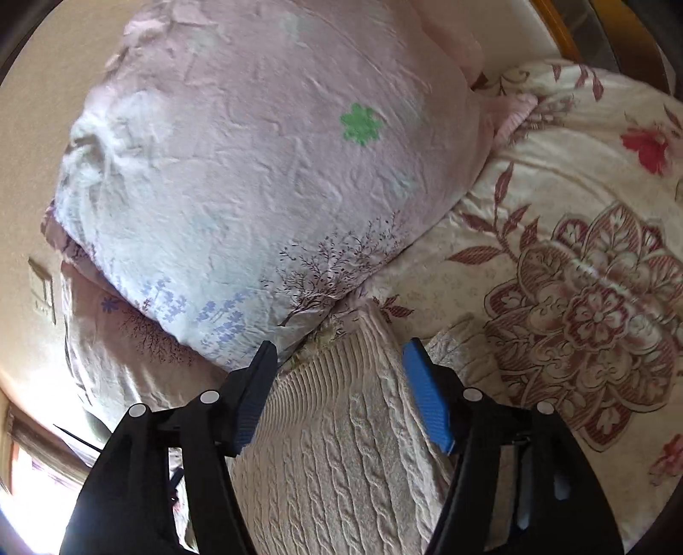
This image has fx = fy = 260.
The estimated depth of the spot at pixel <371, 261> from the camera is 20.7 cm.
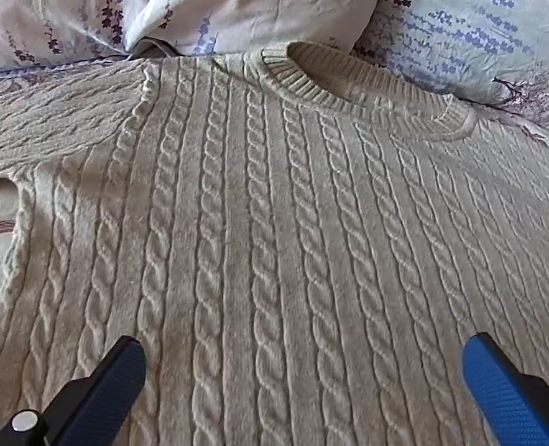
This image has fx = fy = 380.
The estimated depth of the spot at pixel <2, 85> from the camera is 28.1 cm.
